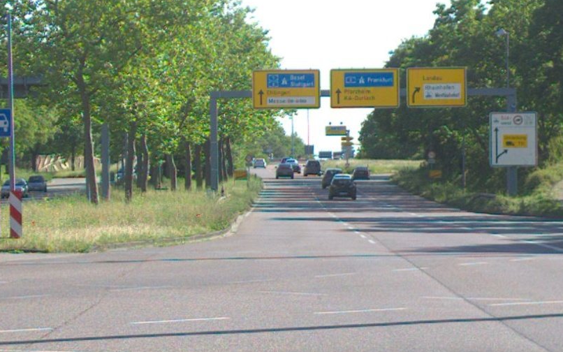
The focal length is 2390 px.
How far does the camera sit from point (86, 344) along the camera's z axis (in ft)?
71.9

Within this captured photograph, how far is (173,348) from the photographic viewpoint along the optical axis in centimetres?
2138

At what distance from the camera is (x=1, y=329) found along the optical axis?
2432 centimetres

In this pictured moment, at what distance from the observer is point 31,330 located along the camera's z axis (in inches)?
959

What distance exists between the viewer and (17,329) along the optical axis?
24341mm
